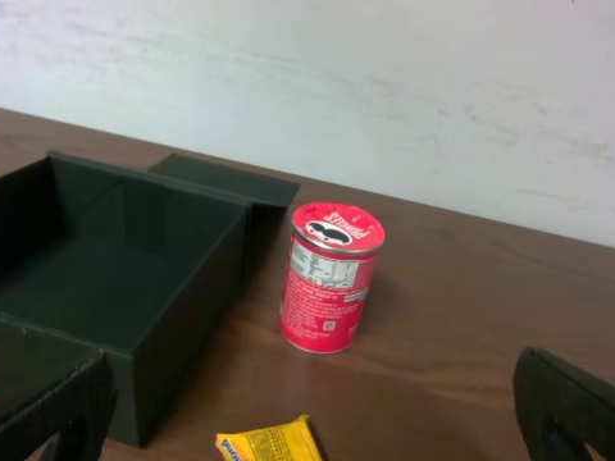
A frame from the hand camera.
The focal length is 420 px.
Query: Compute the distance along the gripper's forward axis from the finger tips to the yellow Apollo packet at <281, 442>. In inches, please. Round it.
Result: 4 in
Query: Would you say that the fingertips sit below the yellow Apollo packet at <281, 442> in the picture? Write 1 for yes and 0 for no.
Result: 0
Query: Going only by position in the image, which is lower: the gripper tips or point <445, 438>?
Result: point <445, 438>
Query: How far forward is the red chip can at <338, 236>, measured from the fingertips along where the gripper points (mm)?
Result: 200 mm
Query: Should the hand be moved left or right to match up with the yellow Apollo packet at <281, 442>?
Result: left
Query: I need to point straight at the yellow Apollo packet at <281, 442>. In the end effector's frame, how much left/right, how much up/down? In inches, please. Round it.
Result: left 1 in, then down 5 in
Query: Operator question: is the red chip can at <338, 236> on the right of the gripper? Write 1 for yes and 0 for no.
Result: 1
